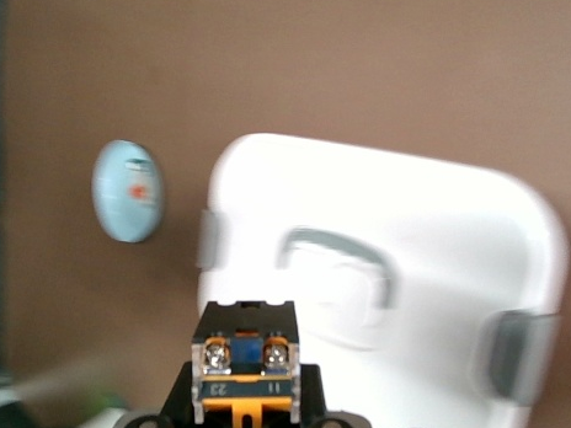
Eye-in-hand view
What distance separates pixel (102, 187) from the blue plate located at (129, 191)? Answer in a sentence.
The actual distance between pixel (102, 187) and the blue plate located at (129, 191) is close to 8.6 cm.
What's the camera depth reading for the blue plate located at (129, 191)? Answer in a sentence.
The blue plate located at (129, 191) lies at roughly 86.5 cm from the camera.
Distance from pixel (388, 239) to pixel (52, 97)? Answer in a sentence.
Pixel (52, 97) and pixel (388, 239) sit about 96.7 cm from each other.
